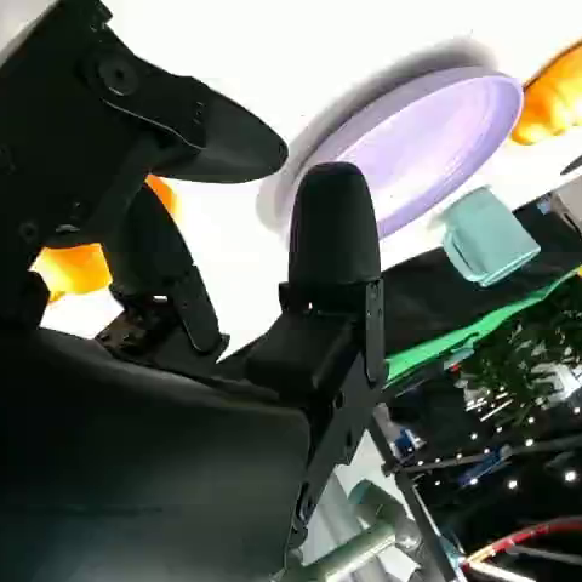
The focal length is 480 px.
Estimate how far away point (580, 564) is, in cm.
384.5
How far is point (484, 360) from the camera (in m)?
4.125
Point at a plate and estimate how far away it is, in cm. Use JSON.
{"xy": [427, 133], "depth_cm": 34.2}
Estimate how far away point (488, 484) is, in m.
4.752
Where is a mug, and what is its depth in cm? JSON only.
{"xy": [489, 238], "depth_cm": 53.3}
